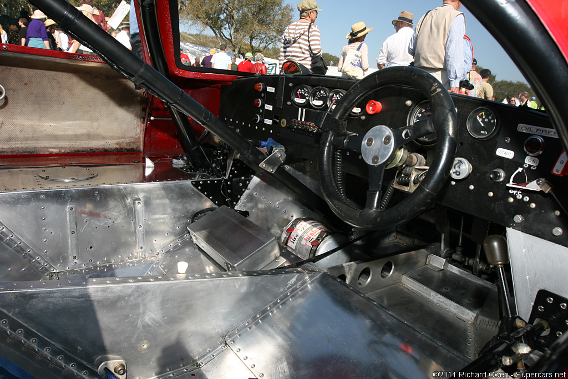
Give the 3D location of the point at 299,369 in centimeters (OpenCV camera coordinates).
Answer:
(5, 62, 120)

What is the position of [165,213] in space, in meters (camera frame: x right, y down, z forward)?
(-0.67, 0.14, 2.00)

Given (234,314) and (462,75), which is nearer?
(234,314)

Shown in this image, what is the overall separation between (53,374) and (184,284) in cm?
44

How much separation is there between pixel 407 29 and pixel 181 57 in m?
2.23

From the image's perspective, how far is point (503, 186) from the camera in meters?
1.15

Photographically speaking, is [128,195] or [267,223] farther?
[267,223]

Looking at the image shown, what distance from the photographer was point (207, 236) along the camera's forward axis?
1.87 meters

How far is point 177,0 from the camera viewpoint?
206cm

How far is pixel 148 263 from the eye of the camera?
6.30 ft

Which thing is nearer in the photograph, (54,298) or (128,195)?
(54,298)

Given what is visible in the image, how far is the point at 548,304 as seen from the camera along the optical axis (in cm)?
102

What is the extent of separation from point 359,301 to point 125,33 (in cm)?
227

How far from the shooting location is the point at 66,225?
1725 mm

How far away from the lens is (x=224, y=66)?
115 inches

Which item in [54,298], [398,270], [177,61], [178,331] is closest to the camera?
[54,298]

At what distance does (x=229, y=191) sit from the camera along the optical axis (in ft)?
7.12

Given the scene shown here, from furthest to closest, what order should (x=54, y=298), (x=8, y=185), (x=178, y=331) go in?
(x=8, y=185) > (x=178, y=331) > (x=54, y=298)

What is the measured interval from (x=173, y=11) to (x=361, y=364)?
82.9 inches

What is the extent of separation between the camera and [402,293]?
195 centimetres

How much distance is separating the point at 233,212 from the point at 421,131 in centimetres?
119

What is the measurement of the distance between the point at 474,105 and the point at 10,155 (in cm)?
249

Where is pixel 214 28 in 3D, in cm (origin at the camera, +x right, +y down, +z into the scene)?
(-93, -219, 476)
